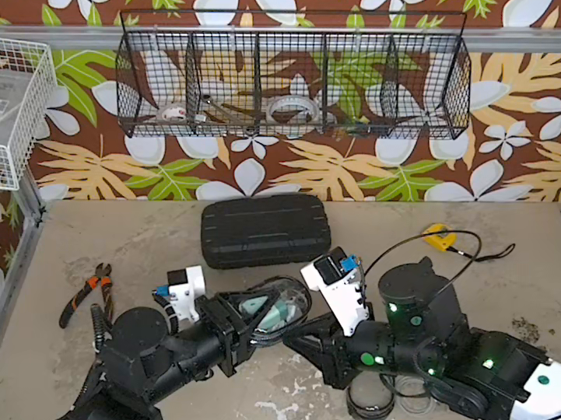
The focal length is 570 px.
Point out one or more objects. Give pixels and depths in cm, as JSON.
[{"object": "black hard case", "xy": [235, 232], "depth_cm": 111.7}]
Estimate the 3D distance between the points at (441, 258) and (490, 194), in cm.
22.6
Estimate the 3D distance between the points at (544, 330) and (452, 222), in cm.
29.7
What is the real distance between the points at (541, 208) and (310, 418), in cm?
72.8
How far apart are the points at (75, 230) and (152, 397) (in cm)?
67.6
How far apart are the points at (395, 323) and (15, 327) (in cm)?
78.8
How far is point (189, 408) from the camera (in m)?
0.948
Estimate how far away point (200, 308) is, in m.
0.666
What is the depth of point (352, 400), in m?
0.921
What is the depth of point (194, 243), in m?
1.163
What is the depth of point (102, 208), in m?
1.254
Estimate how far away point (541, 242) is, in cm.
119.4
